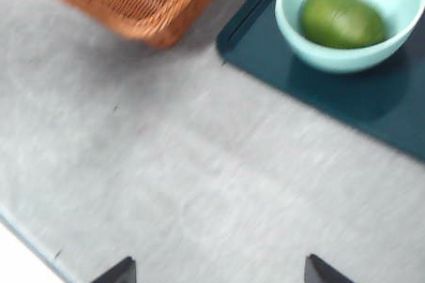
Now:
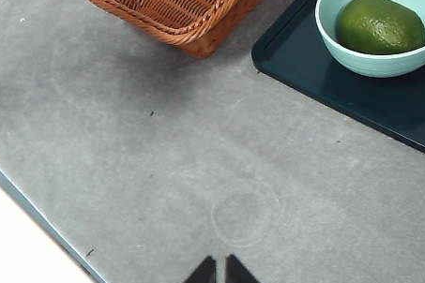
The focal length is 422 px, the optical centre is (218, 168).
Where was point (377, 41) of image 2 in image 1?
[339, 35]
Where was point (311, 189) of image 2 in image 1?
[277, 185]
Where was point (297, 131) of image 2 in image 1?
[263, 125]
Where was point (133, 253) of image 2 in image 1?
[102, 254]
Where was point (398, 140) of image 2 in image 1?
[361, 133]
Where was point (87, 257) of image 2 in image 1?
[56, 257]
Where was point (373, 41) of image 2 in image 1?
[335, 35]
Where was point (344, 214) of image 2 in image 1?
[310, 209]
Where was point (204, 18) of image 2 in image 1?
[165, 9]
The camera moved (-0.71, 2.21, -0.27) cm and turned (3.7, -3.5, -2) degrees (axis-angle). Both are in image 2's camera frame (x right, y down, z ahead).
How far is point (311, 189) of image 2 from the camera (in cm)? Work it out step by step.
Match in image 1: (277, 185)
Lens distortion: small
Corrected for the turn = (277, 185) rotated by (-3.7, 3.5, 2) degrees = (303, 215)
Shift in y = 215 - 189 = 26 px
Pixels from centre = 215 - 168 = 47 px
Depth = (focal length × move down - pixels from centre × move ahead) / shift = (422 × 2.21 - 47 × (-0.27)) / 26 = (932.62 - (-12.69)) / 26 = 945.31 / 26 = 36.4 cm
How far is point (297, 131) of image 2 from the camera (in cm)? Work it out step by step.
Match in image 1: (263, 125)
Lens distortion: small
Corrected for the turn = (263, 125) rotated by (-3.7, 3.5, 2) degrees = (290, 154)
Shift in y = 154 - 131 = 23 px
Pixels from centre = 154 - 168 = -14 px
Depth = (focal length × move down - pixels from centre × move ahead) / shift = (422 × 2.21 - (-14) × (-0.27)) / 23 = (932.62 - 3.78) / 23 = 928.84 / 23 = 40.4 cm
